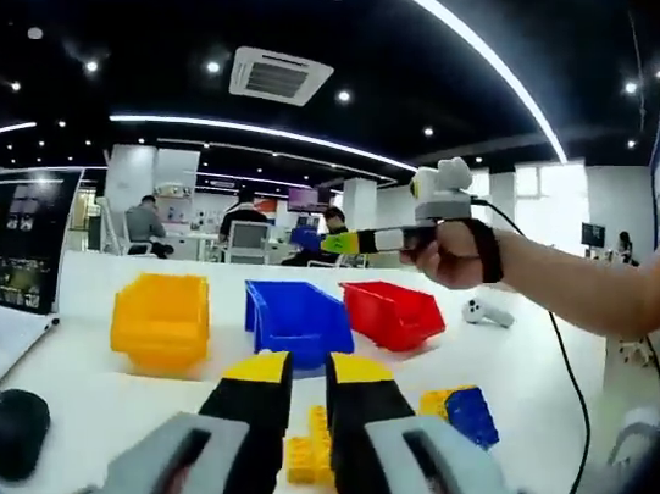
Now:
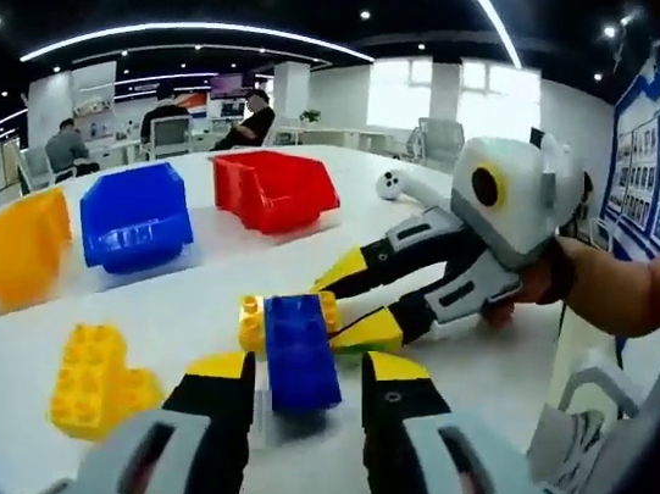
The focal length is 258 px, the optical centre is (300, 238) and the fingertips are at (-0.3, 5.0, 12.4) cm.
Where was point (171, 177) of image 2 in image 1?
[328, 299]
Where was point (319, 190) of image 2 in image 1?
[432, 319]
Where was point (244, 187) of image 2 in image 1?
[379, 313]
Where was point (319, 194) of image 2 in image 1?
[432, 322]
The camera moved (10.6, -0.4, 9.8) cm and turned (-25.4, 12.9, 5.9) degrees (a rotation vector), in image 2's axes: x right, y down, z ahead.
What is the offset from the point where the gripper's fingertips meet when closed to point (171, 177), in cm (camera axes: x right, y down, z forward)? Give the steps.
Match in image 1: (328, 299)
Lens distortion: too large to triangulate
Estimated depth ≈ 25.1 cm
Right of the camera ≈ -14.2 cm
Down from the camera ≈ -6.7 cm
Offset = (right, down, depth) − fingertips = (-14.2, -6.7, 25.1) − (-0.3, 5.0, 12.4) = (-13.9, -11.7, 12.7) cm
Between the fingers? no
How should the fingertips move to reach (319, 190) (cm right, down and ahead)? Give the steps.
Match in image 1: (432, 319)
Lens distortion: too large to triangulate
Estimated depth ≈ 34.5 cm
Right of the camera = (x − centre x) × depth / focal length = (319 − 300) × 34.5 / 258 = 2.5 cm
Down from the camera = (y − centre y) × depth / focal length = (190 − 238) × 34.5 / 258 = -6.4 cm
Offset = (right, down, depth) − fingertips = (2.5, -6.4, 34.5) − (-0.3, 5.0, 12.4) = (2.8, -11.4, 22.1) cm
Between the fingers? no
